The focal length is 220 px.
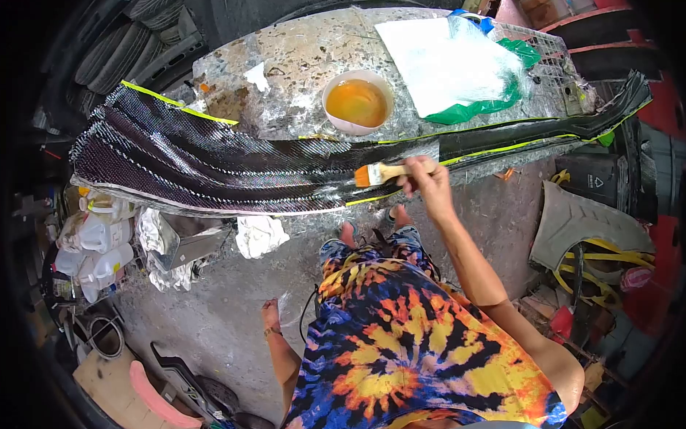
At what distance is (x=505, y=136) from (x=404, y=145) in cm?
38.9

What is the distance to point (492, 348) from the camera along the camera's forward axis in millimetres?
189

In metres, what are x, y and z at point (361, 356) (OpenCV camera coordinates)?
(0.022, 0.187, 0.252)

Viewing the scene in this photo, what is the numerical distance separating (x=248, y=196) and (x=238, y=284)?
134.9 cm

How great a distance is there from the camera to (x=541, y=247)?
1454mm

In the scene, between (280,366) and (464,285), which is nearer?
(464,285)

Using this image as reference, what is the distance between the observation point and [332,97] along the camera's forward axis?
0.583 metres

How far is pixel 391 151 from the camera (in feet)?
1.513

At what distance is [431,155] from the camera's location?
0.522m

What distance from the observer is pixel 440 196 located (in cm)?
35.0

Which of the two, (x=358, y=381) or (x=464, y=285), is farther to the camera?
(x=464, y=285)

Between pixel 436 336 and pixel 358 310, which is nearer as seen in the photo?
pixel 436 336

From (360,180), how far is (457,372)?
1.170ft

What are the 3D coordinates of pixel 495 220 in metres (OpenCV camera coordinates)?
(1.246, 0.050, 1.529)

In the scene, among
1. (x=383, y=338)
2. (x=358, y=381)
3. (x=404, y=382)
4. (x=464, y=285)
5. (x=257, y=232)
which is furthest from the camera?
(x=257, y=232)

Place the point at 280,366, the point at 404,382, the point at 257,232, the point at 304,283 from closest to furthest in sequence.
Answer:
the point at 404,382
the point at 280,366
the point at 257,232
the point at 304,283

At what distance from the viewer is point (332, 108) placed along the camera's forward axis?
584 mm

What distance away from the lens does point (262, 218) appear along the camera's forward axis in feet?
1.958

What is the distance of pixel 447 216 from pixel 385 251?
30.1cm

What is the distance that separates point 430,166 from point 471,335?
0.914ft

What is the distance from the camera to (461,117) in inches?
19.85

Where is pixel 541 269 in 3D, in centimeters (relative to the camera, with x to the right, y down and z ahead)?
(223.0, 62.9, 172.5)

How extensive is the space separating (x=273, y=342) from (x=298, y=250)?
0.935 meters
